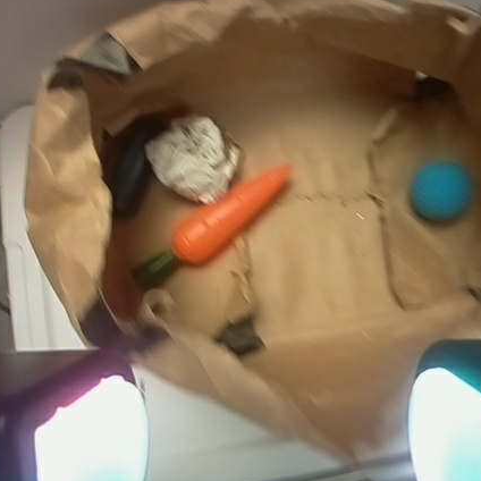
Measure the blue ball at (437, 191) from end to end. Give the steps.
Real size ~ 3.9 cm
Opposite edges: (411, 191), (472, 191)
Size in pixels = 472 - 411 = 61 px
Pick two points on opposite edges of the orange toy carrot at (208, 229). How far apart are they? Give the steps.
Real size ~ 13.3 cm
Opposite edges: (142, 285), (286, 164)
Size in pixels = sqrt((286 - 142)**2 + (285 - 164)**2) = 188 px
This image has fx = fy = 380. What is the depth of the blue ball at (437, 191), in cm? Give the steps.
Depth = focal length * real size / size in pixels = 380 * 3.9 / 61 = 24.3 cm
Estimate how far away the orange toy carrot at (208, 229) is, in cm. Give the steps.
Depth = focal length * real size / size in pixels = 380 * 13.3 / 188 = 26.9 cm
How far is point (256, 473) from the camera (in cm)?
25.5
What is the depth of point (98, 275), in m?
0.157
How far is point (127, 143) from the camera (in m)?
0.273
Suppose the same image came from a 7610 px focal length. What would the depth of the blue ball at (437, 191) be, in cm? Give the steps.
Depth = focal length * real size / size in pixels = 7610 * 3.9 / 61 = 486.5 cm
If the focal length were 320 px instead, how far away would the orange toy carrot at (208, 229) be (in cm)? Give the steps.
Depth = focal length * real size / size in pixels = 320 * 13.3 / 188 = 22.6 cm
